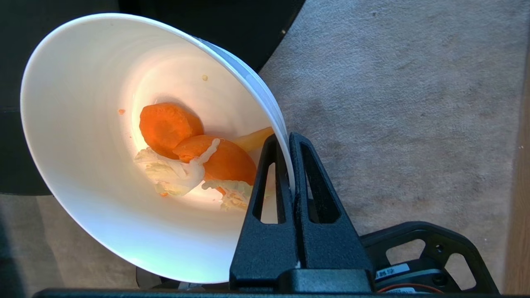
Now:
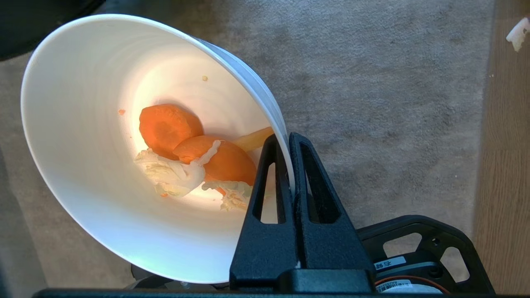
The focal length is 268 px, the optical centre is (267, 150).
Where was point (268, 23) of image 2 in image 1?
[303, 98]
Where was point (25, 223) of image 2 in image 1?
[59, 272]
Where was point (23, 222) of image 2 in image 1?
[57, 271]
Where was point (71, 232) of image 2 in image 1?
[103, 282]
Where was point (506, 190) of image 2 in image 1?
out of view
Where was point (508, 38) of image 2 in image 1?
out of view
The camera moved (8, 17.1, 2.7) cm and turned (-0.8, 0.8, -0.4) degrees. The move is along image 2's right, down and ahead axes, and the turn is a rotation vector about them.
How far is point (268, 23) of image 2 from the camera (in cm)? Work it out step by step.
Match in image 1: (303, 98)
Lens distortion: small
Without the rotation = (303, 98) rotated by (0.8, -0.8, 0.4) degrees = (300, 94)
Disparity in y = 94 - 23 = 71 px
Pixels from centre = 94 - 150 = -56 px
Depth = (focal length * move down - pixels from centre * move ahead) / disparity = (268 * 17.1 - (-56) * 2.7) / 71 = (4582.8 - (-151.2)) / 71 = 4734 / 71 = 66.7 cm
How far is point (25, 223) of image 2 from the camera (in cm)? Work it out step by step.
Match in image 1: (59, 272)
Lens distortion: small
Without the rotation = (59, 272) rotated by (0.8, -0.8, 0.4) degrees = (53, 267)
Disparity in y = 267 - 223 = 44 px
Pixels from centre = 267 - 150 = 117 px
Depth = (focal length * move down - pixels from centre * move ahead) / disparity = (268 * 17.1 - 117 * 2.7) / 44 = (4582.8 - 315.9) / 44 = 4266.9 / 44 = 97.0 cm
